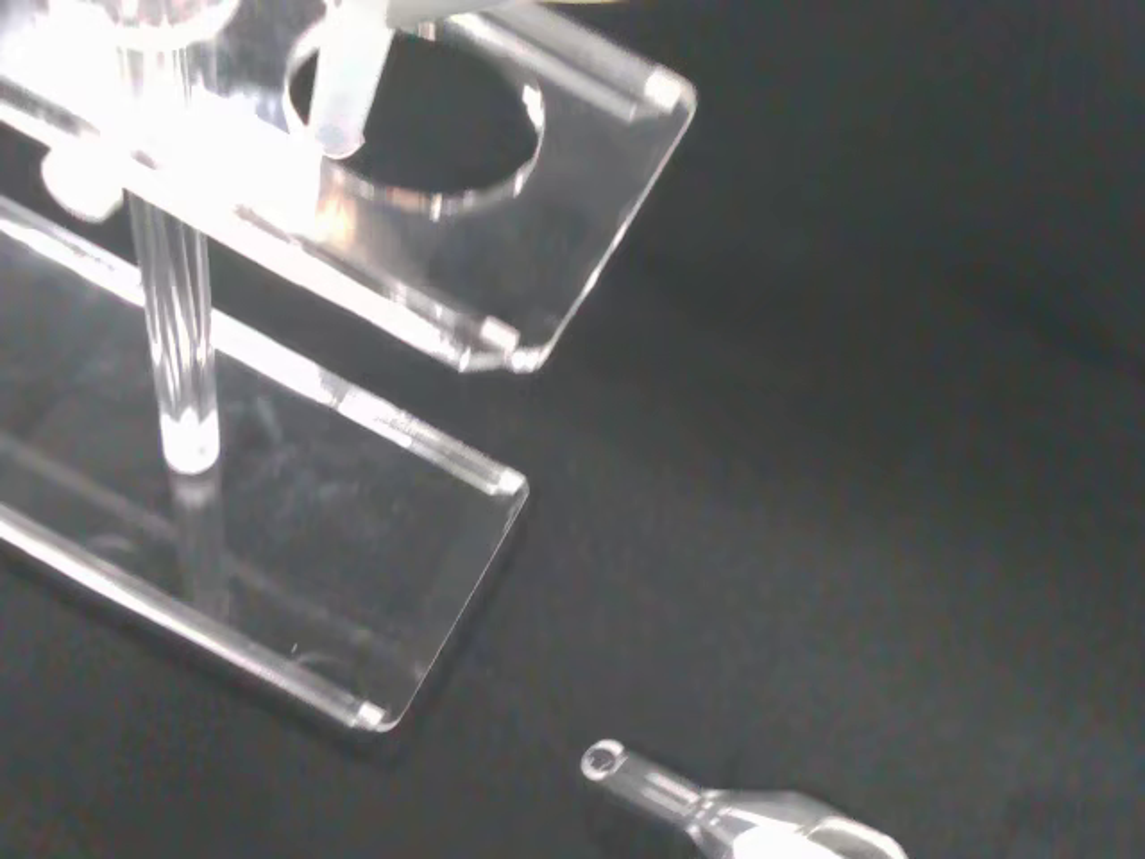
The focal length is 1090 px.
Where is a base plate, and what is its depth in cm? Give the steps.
Location: (324, 562)
Opposite edges: (125, 607), (268, 339)
Apparent size = sqrt((268 - 125)^2 + (607 - 339)^2) = 304 px
Physical size: about 10.0 cm
Depth = focal length * physical size / apparent size = 1090 * 10.0 / 304 = 35.9 cm
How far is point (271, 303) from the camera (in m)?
0.380
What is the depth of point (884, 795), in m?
0.351
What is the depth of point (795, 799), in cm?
33.6
